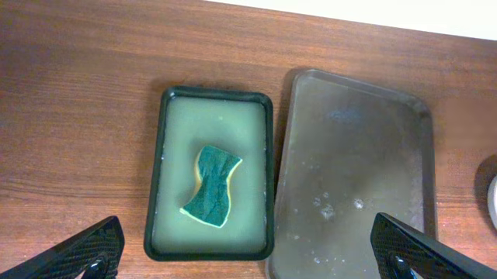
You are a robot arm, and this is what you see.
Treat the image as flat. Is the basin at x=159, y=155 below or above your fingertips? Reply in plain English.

In the image, the basin at x=159, y=155 is above the fingertips.

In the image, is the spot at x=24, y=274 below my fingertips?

Yes.

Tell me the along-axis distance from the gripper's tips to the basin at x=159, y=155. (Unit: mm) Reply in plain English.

Around 278 mm to go.

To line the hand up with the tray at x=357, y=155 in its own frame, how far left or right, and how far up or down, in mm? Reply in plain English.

Aligning the claw with the tray at x=357, y=155 in the tool frame takes 208 mm to the right and 167 mm down.

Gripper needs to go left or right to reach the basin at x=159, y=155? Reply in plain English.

Confirmed: left.

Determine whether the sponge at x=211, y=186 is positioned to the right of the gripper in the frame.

No.

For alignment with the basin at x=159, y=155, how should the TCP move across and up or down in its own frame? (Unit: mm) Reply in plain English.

Aligning the claw with the basin at x=159, y=155 in the gripper's own frame takes 142 mm to the left and 126 mm down.

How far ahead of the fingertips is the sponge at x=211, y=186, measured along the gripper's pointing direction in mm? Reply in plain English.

Close to 251 mm.

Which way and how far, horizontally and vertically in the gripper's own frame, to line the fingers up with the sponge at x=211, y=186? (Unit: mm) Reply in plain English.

Move 58 mm to the left and 167 mm down.

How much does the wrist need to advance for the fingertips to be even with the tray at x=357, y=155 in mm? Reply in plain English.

About 351 mm along the axis.

